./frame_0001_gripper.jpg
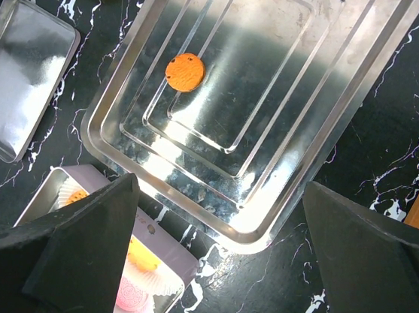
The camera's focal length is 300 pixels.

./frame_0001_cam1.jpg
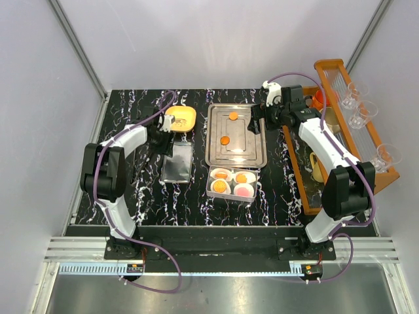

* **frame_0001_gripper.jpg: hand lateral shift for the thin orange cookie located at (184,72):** 3.8 centimeters to the left
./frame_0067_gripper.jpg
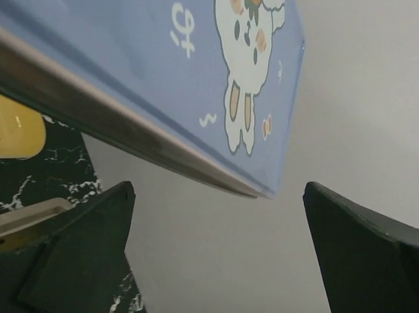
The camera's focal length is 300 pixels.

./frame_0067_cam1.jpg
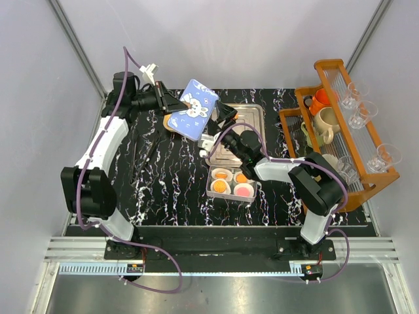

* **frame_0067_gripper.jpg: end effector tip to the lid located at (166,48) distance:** 9.8 centimeters
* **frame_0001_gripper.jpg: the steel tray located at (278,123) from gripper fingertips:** 17.9 centimeters
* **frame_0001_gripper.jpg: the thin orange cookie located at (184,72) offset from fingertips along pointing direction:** 19.2 centimeters
